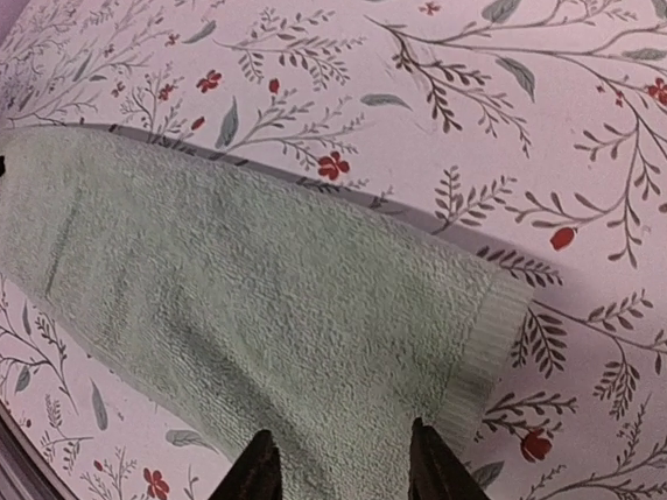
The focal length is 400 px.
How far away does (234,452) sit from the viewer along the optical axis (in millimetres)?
153

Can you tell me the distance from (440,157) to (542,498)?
144mm

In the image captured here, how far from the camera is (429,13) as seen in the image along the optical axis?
0.579 feet

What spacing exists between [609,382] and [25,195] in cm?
38.8

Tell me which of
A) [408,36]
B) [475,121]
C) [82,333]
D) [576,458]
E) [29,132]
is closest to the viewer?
[576,458]

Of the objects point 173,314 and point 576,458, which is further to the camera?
point 173,314

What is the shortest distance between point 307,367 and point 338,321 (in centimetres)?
2.2

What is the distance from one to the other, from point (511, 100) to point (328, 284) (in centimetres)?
11.2

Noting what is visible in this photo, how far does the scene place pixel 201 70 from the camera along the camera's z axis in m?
0.219

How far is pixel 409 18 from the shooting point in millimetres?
179

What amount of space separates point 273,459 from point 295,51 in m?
0.193

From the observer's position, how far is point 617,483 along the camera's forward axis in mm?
107

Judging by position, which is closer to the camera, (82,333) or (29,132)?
(82,333)

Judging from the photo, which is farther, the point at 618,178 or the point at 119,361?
the point at 119,361

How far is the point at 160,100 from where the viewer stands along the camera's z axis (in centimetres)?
22.5

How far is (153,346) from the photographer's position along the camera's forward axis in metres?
0.175

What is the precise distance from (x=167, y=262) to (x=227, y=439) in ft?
0.292

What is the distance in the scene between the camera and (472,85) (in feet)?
0.527

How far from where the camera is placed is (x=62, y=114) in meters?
0.271

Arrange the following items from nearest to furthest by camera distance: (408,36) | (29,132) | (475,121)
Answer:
(475,121) < (408,36) < (29,132)

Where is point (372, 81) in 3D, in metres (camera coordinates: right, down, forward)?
(0.018, -0.081, 0.177)

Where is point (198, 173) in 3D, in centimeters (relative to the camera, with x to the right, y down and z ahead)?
(-6.6, -3.7, 18.5)

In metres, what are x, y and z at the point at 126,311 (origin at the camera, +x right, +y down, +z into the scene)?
(-0.108, 0.033, 0.188)
